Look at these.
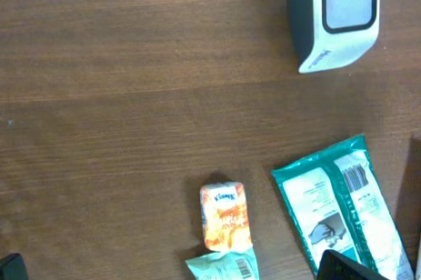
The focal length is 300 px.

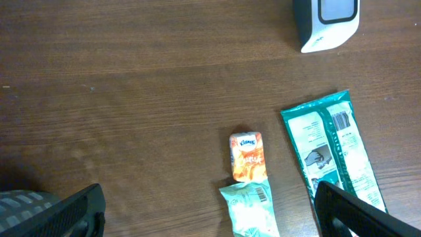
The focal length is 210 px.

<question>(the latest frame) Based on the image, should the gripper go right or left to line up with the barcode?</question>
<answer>right</answer>
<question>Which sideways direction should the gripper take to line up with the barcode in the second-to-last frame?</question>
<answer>right</answer>
